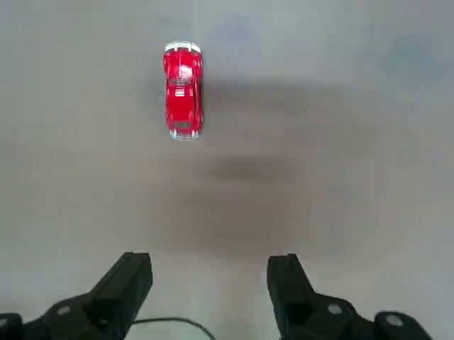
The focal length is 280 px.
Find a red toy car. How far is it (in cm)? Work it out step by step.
Position in the image: (181, 56)
Edges: (182, 42), (183, 139)
Apparent size = √((183 − 182)² + (139 − 42)²) = 97 px
True size ≈ 12.0 cm
Depth = focal length × true size / apparent size = 280 × 12.0 / 97 = 34.6 cm
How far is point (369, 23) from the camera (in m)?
0.308
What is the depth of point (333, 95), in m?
0.342
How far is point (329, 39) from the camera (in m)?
0.317
